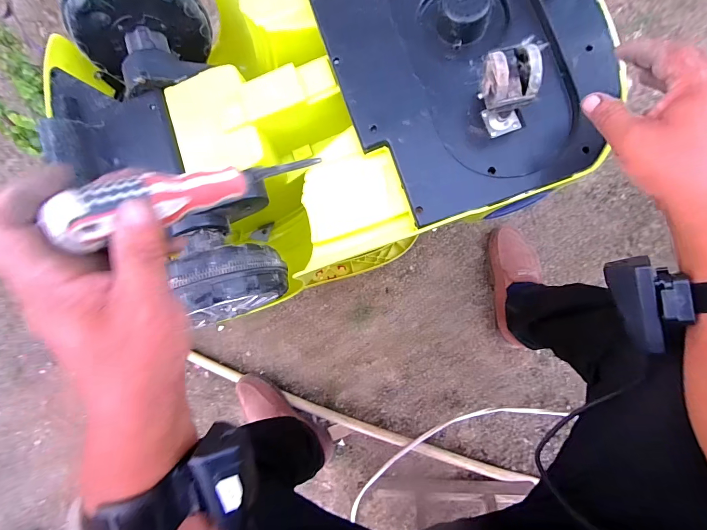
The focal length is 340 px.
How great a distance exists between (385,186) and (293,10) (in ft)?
0.83

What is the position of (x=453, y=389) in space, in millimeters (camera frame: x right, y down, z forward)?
(221, 274, 746)

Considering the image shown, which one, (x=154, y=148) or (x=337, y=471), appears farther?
(x=337, y=471)

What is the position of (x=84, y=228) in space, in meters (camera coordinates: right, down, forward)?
(-0.144, -0.020, 0.183)

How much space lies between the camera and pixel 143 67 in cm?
42.8

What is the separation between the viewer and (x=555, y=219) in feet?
2.47

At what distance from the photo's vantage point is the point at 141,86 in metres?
0.43

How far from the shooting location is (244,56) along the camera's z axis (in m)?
0.55

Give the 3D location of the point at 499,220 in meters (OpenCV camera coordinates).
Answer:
(0.333, -0.100, 0.773)

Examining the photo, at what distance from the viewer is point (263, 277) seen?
0.38m

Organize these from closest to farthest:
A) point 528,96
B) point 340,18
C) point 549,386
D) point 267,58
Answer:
point 528,96 < point 340,18 < point 267,58 < point 549,386

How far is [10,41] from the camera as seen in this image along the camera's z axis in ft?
2.02

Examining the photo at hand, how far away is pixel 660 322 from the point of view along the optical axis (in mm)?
247

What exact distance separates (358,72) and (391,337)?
55.6cm

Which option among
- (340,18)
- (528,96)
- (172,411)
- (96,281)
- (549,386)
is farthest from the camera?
(549,386)

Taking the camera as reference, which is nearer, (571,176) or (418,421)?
(571,176)

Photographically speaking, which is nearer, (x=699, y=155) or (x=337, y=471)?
(x=699, y=155)

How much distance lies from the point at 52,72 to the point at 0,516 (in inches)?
44.56

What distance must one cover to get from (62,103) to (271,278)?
361 mm

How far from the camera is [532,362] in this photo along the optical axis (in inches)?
28.66

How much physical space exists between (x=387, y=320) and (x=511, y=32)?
22.40 inches

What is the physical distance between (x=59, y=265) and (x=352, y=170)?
11.27 inches

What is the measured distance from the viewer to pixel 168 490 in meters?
0.21
